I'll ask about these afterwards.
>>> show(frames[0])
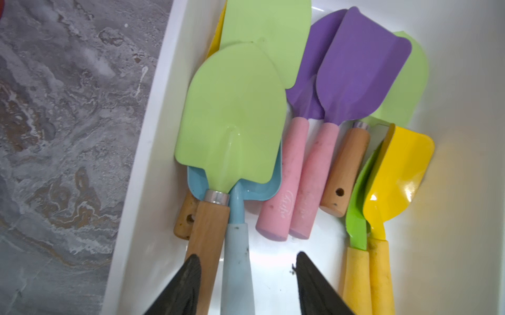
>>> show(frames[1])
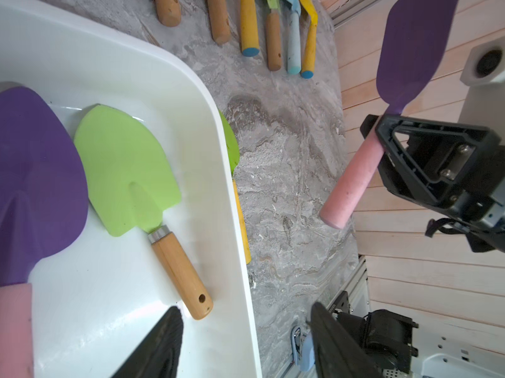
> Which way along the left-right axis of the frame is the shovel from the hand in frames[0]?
Right.
